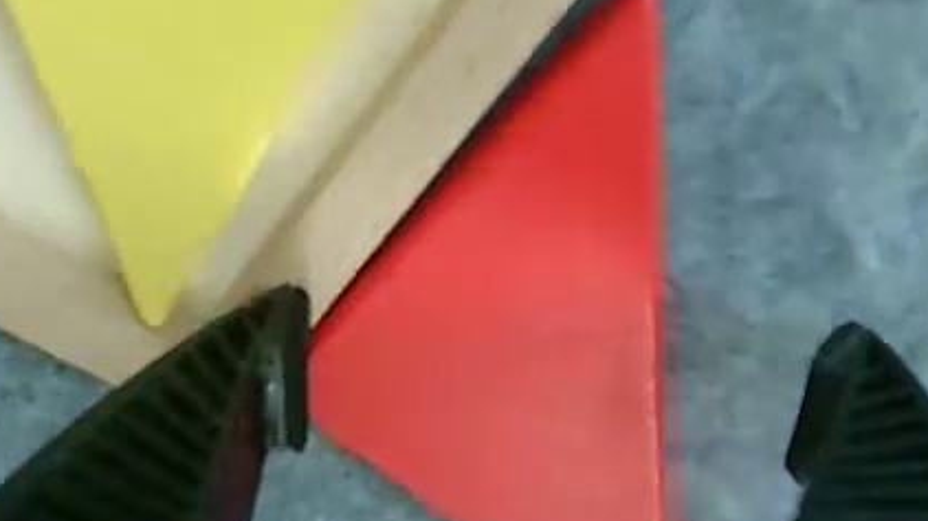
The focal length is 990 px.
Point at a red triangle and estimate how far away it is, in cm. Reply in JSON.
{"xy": [484, 363], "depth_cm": 11.3}
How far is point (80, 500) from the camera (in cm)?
8.6
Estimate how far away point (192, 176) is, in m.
0.110
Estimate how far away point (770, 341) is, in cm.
12.1
